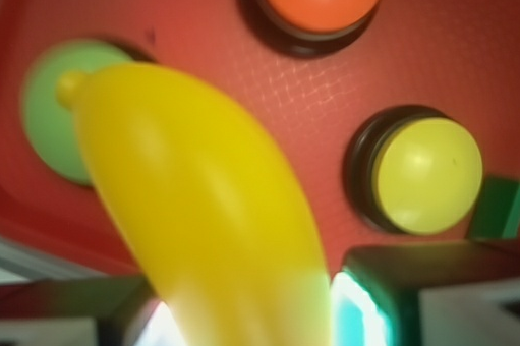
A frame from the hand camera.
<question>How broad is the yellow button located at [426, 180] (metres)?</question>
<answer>The yellow button located at [426, 180] is approximately 0.067 m in width.</answer>
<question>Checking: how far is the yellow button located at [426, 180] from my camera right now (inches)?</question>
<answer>The yellow button located at [426, 180] has a depth from the camera of 7.4 in.</answer>
